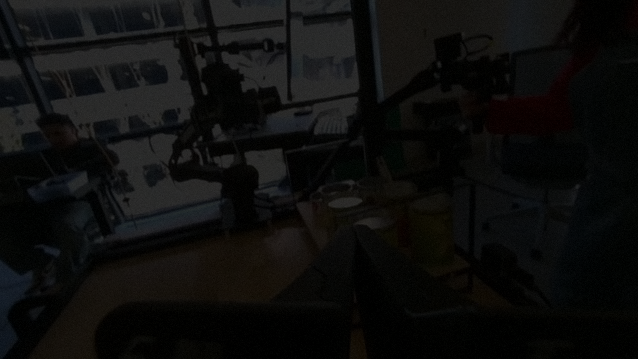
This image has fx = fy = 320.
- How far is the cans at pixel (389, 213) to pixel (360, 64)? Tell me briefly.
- Straight line: 46.0 cm.
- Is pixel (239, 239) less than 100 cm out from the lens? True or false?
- true
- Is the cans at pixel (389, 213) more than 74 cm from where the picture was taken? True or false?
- false
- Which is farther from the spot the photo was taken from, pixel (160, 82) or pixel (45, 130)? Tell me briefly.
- I'd go with pixel (160, 82).
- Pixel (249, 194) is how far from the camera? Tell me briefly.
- That's 81.7 cm.
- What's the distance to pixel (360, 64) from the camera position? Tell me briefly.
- Somewhere near 79.5 cm.
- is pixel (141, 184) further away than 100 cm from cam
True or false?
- true
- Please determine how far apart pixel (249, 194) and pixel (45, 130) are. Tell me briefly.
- Around 216.4 cm.
